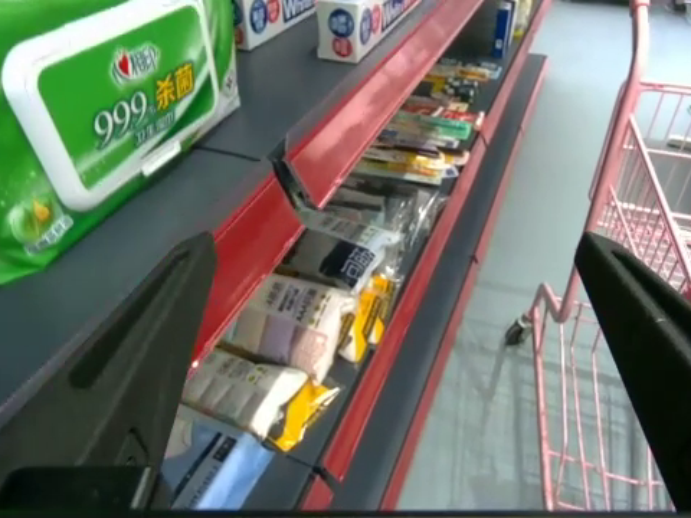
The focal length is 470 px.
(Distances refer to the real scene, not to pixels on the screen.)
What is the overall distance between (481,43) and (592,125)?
878 mm

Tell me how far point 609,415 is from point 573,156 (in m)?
1.132

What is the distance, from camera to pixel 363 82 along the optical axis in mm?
348

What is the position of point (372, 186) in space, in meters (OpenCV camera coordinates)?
(0.050, -0.134, 0.893)

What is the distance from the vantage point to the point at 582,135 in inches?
78.34

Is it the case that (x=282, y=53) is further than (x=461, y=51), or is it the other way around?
(x=461, y=51)

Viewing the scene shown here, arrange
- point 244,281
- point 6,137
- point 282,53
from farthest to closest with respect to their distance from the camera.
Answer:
point 282,53 → point 244,281 → point 6,137

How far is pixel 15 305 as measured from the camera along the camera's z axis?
202mm

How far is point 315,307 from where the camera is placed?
63.1 cm

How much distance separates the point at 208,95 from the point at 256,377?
0.408 m

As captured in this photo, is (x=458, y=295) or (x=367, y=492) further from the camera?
(x=458, y=295)

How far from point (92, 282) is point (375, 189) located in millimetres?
713

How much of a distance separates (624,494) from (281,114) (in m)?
1.112

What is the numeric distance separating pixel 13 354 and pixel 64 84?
108 mm

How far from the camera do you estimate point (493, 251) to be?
4.995 ft

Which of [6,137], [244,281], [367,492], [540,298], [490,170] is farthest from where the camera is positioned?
[490,170]

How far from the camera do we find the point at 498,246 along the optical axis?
5.049 ft

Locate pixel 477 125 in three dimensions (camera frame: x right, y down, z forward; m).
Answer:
(0.312, -0.314, 1.125)

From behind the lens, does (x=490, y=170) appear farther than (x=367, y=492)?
Yes

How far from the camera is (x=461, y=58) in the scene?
142.6 centimetres

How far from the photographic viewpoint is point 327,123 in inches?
12.04

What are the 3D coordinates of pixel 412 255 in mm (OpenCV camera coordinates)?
(114, -5, 807)

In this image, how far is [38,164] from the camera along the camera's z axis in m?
0.201
